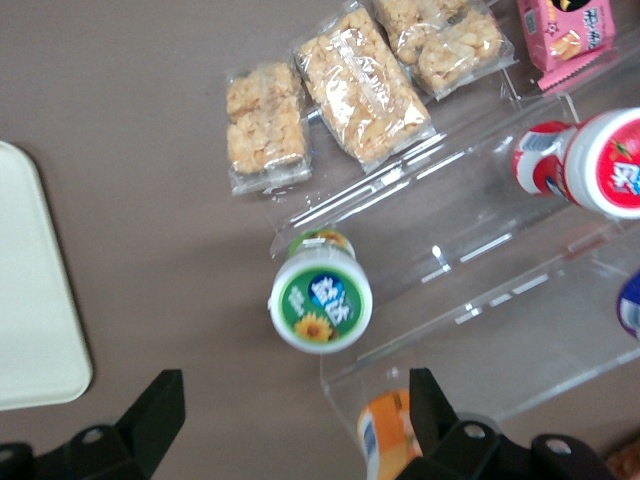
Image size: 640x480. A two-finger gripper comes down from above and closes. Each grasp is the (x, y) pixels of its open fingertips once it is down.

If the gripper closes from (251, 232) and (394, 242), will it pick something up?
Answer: No

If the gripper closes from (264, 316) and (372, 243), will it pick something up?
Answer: Yes

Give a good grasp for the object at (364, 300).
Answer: [[256, 286], [384, 290]]

